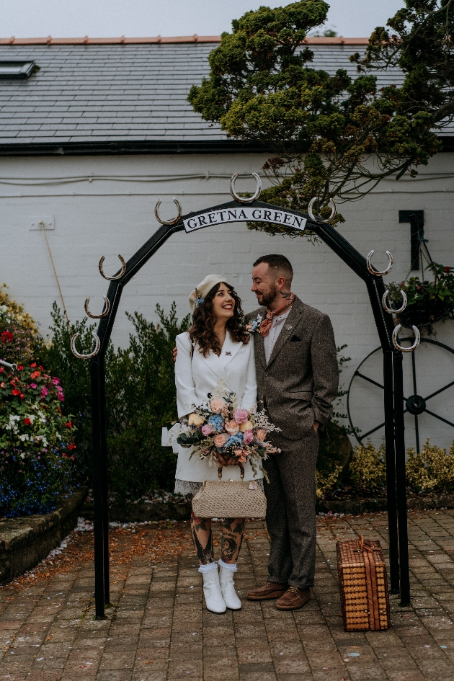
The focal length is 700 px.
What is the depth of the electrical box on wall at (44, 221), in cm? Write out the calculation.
Edge pixels: (29, 223), (54, 222)
Real size ≈ 25.0 cm
Size in pixels = sqrt((54 - 29)^2 + (223 - 222)^2) = 25 px
Distance from the camera = focal length * real size / size in pixels = 700 * 25.0 / 25 = 700.0 cm
